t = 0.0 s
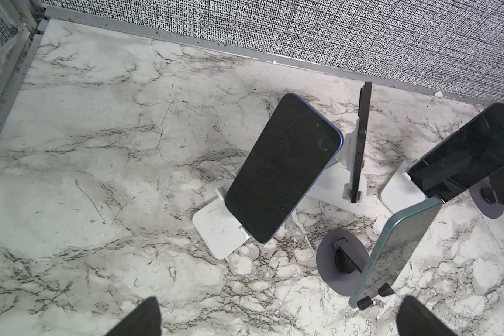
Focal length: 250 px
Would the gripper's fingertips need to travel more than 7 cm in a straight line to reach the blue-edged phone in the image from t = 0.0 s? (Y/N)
Y
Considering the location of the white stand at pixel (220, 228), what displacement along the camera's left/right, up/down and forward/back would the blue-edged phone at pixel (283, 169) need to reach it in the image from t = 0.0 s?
8.1 cm to the left / 7.1 cm down / 7.5 cm forward
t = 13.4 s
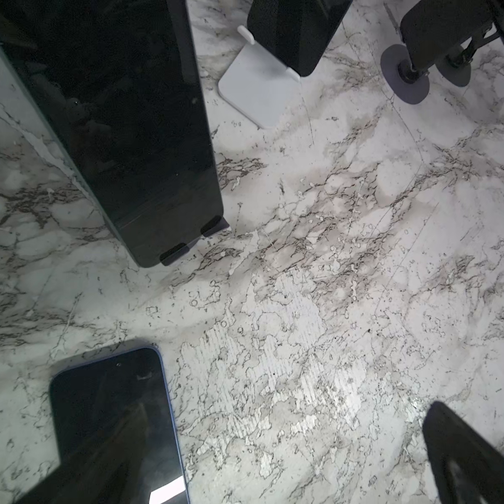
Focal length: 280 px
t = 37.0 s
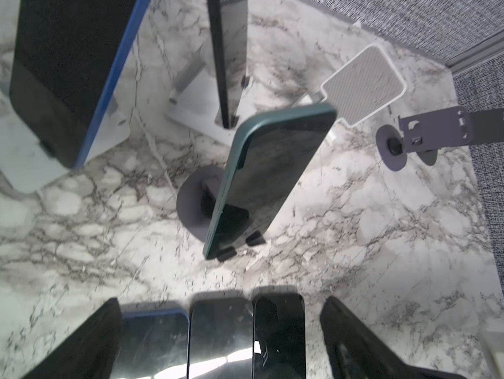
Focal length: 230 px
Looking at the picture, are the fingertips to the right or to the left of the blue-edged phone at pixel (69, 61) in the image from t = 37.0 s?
right
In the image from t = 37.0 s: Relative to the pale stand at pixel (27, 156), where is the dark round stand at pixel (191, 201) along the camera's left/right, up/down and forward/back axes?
13.9 cm to the right / 4.3 cm down / 5.6 cm forward
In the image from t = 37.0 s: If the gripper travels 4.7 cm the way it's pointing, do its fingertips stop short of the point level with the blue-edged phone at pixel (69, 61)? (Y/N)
Y
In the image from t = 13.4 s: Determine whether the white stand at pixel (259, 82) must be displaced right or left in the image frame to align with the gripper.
right
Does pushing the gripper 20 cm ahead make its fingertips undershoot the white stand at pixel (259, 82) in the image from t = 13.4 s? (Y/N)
Y
